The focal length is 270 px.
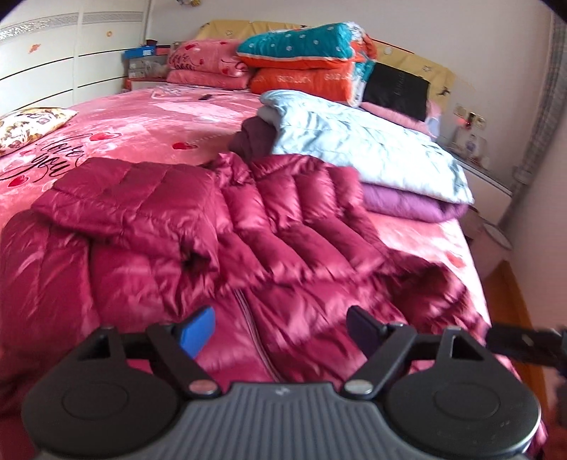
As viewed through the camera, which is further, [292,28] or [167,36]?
[167,36]

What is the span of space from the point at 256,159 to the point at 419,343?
13.66 inches

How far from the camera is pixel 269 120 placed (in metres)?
0.42

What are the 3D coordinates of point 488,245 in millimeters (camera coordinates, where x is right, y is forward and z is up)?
(1026, 1005, 21)

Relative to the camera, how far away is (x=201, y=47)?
1168 mm

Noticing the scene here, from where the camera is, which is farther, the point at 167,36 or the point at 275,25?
the point at 167,36

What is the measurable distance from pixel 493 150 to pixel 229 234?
187.9cm

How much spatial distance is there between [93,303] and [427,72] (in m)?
1.77

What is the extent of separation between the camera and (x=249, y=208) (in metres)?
0.28

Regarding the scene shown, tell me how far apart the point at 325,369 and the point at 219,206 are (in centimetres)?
17.9

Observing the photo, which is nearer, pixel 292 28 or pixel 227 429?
pixel 227 429

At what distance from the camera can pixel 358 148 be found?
371 millimetres

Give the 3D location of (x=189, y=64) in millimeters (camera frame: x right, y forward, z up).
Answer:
(-534, 1210, 1096)

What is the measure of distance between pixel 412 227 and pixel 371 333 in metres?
0.40

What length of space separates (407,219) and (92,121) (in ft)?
2.96

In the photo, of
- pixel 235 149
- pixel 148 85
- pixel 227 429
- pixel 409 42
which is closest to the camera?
pixel 227 429

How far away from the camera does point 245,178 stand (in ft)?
1.08

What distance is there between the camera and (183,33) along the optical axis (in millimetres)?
1521

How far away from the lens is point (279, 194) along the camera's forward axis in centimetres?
30.5

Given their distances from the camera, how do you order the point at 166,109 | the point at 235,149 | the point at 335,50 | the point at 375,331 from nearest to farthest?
the point at 375,331
the point at 235,149
the point at 166,109
the point at 335,50

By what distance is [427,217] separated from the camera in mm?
450

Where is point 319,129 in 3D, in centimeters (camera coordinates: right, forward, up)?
(6.0, 36.9, 18.3)

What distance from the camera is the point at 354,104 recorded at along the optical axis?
104.1 centimetres
